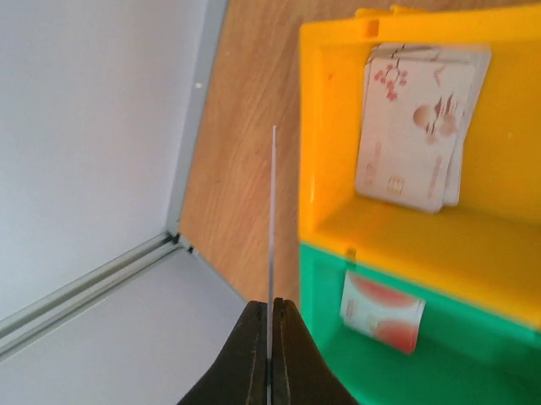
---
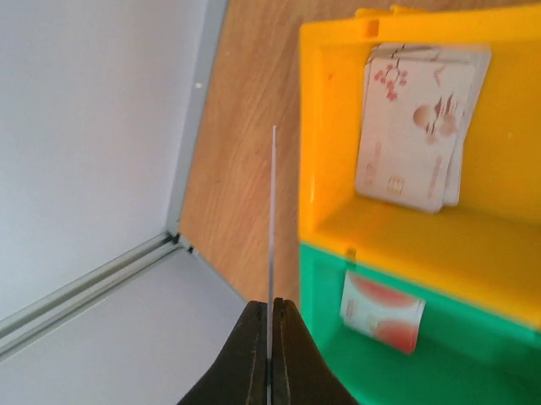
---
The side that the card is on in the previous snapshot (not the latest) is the right.
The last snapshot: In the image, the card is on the right.
